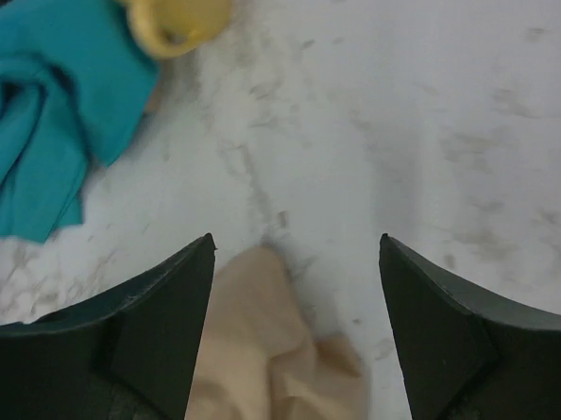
Prompt: Distance between end-effector fingertips and the teal cloth located at <78, 80>? Use centimeters. No need to be exact. Spell it out.
Response: Twenty-four centimetres

Prompt: How far forward of the tool tip is the yellow mug located at <179, 5>, along the tool axis? Use centimeters. No need to be exact. Spell it out.
Response: Nineteen centimetres

Prompt: Work out how far left or right the yellow mug located at <179, 5> is from the claw. Use centimeters. No need to be exact. Spell it out.
Response: Eight centimetres left

